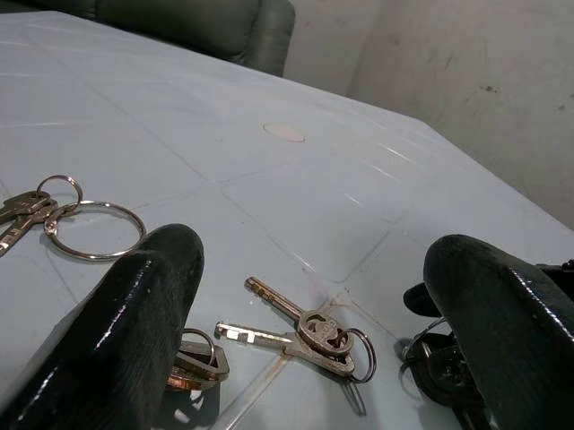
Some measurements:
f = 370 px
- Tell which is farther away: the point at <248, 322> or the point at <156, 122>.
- I'd go with the point at <156, 122>.
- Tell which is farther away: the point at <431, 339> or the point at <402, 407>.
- I'd go with the point at <431, 339>.
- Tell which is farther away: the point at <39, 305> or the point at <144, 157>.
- I'd go with the point at <144, 157>.
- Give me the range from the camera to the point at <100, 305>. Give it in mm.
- It's about 62 mm away.
